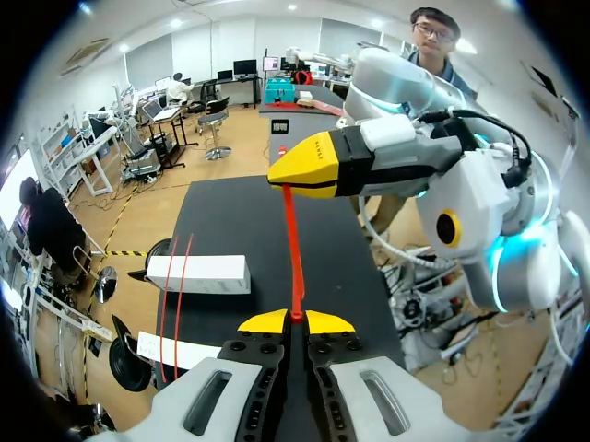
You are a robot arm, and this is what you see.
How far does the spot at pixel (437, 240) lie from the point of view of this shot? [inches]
5 in
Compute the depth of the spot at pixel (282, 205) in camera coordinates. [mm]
733 mm
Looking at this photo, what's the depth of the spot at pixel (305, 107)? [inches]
62 in
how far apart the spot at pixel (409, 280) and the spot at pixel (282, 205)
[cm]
95 cm
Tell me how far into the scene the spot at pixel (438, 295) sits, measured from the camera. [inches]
39 in
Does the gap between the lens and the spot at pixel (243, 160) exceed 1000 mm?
Yep
